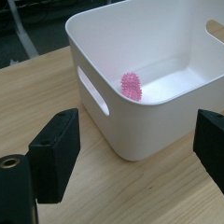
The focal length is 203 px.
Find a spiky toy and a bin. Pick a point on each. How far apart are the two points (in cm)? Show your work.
Spiky toy: pixel (131, 87), depth: about 32.6 cm
Bin: pixel (153, 126), depth: about 21.7 cm
Gap in the image plane: about 5.8 cm
Depth gap = 32.6 - 21.7 = 10.9 cm
Total distance = sqrt(gap in the image plane^2 + depth gap^2) = sqrt(5.8^2 + 10.9^2) = 12.3 cm
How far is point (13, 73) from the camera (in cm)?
40.4
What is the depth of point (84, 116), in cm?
34.8
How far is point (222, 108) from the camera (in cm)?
33.7
